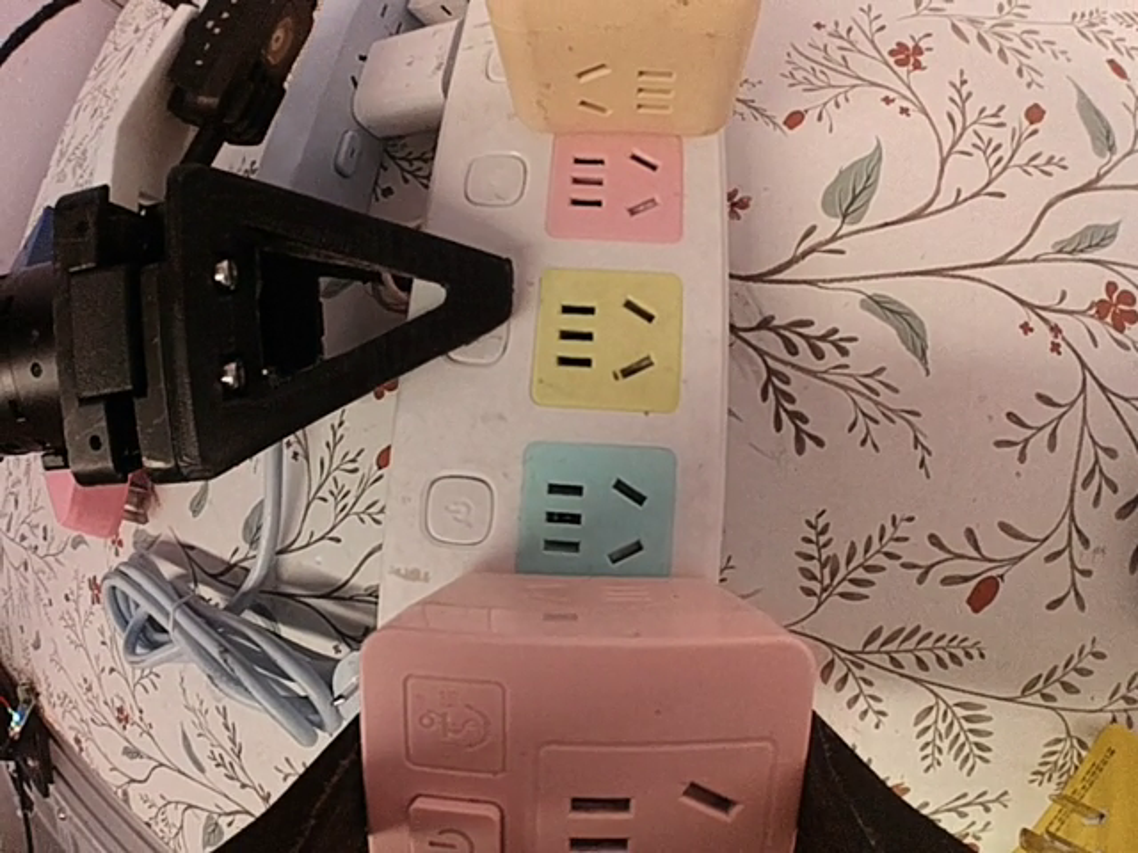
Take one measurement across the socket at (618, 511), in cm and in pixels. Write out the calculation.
Real size ≈ 3.4 cm
Endpoints: (522, 507), (673, 514)
Size in pixels = √((673 − 522)² + (514 − 507)²) = 151 px
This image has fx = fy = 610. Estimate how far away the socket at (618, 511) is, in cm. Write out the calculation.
Depth = focal length × real size ÷ size in pixels = 610 × 3.4 ÷ 151 = 13.7 cm
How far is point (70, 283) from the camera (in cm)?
9.5
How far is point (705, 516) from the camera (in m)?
0.13
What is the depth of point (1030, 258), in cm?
13.8
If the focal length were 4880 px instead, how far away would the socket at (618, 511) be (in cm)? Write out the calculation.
Depth = focal length × real size ÷ size in pixels = 4880 × 3.4 ÷ 151 = 109.9 cm
